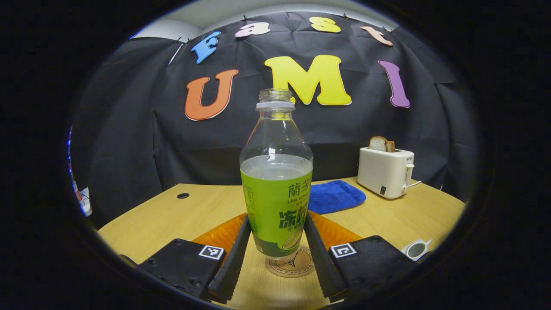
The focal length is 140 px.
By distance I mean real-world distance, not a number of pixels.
[request] Point column 288, row 136 to point column 166, row 216, how far?
[reply] about 16.5 inches
[request] Estimate the real-world distance between point column 371, row 229 and point column 231, row 156.
[reply] about 21.2 inches
[request] What is the distance between the camera and point column 180, row 245?
[reply] about 2.3 inches
[request] Tell me the distance from the camera to point column 296, row 173.
[reply] about 3.6 inches
[request] How much distance lies between point column 180, row 245 and point column 344, row 139, point to point?
[reply] about 21.5 inches
[request] Identify the one closer to the camera: point column 371, row 229 or point column 166, row 216.
[reply] point column 371, row 229
[request] Find the depth of point column 344, row 139.
[reply] about 18.6 inches
